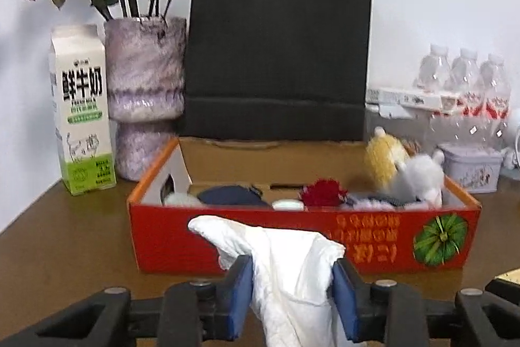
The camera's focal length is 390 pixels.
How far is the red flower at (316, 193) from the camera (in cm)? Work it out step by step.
Actual span ≈ 5.7 cm
Edges: (299, 194), (346, 192)
Apparent span = √((346 − 299)² + (194 − 192)²) = 47 px
Distance = focal length × actual span / apparent span = 390 × 5.7 / 47 = 47.3 cm
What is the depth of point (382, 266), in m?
0.357
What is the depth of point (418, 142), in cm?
59.4
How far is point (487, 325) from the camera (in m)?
0.077
